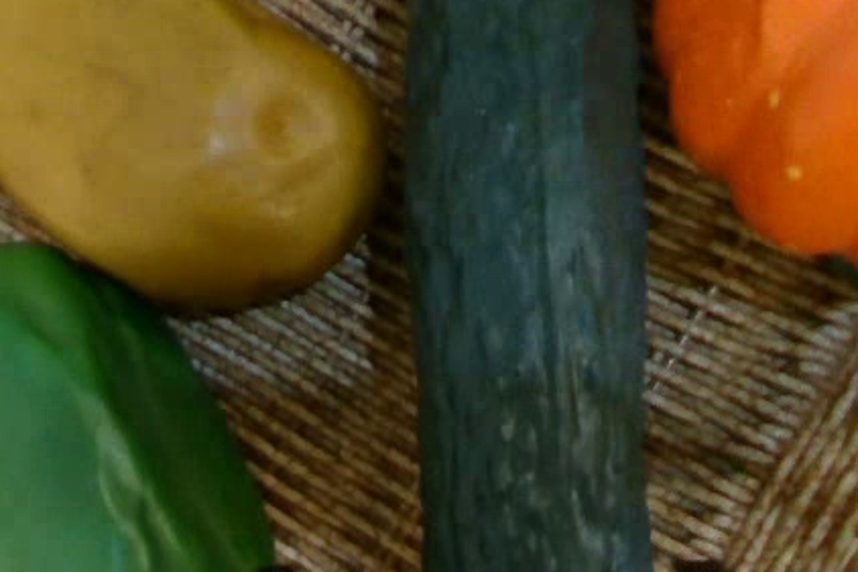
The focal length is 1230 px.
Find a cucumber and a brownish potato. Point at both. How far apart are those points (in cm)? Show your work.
Cucumber: at (531, 430), depth: about 18.9 cm
Brownish potato: at (149, 104), depth: about 20.9 cm
Offset across the image: about 8.2 cm
Depth offset = 20.9 - 18.9 = 2.0 cm
Distance = sqrt(offset across the image^2 + depth offset^2) = sqrt(8.2^2 + 2.0^2) = 8.4 cm
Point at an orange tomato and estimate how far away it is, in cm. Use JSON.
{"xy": [800, 74], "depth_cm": 17.5}
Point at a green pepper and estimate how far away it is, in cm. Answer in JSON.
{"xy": [13, 491], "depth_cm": 19.9}
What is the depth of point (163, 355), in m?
0.23
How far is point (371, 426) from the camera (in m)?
0.25
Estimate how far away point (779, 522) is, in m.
0.23
